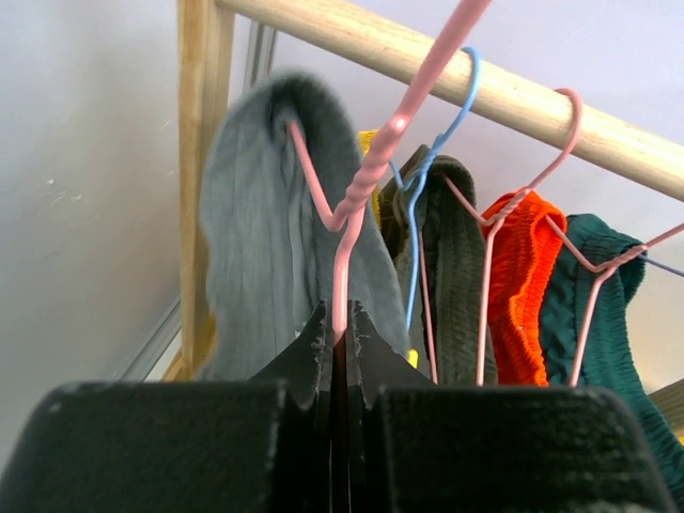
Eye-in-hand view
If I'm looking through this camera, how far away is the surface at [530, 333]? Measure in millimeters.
360 millimeters.

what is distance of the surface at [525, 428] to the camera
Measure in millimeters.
32 millimeters.

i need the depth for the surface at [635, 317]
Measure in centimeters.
76.0 centimeters.

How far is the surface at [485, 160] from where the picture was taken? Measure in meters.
0.647 meters.

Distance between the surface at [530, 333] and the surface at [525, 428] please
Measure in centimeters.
36.4 centimeters.

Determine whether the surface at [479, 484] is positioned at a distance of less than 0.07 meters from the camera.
Yes.

